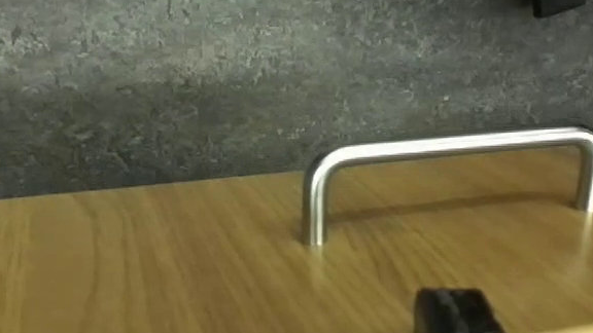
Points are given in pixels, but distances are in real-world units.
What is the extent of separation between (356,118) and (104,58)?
0.347 m

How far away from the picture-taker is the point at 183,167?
3.340ft

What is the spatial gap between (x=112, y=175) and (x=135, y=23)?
19.7cm

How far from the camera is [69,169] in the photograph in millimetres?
977

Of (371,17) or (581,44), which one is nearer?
(371,17)

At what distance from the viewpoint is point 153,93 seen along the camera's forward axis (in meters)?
0.980

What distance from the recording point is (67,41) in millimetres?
931

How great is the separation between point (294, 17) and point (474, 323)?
88.7cm

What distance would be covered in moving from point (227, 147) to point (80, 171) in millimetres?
192

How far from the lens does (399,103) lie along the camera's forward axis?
3.537 feet

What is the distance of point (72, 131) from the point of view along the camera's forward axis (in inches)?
37.94

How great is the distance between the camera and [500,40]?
109.6cm

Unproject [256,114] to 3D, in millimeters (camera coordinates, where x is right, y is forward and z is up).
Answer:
(-53, 1026, 68)

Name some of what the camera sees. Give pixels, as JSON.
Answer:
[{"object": "metal handle", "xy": [458, 144]}]

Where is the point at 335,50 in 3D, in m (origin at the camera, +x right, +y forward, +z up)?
(0.052, 1.031, 0.153)

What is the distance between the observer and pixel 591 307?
19.2 centimetres
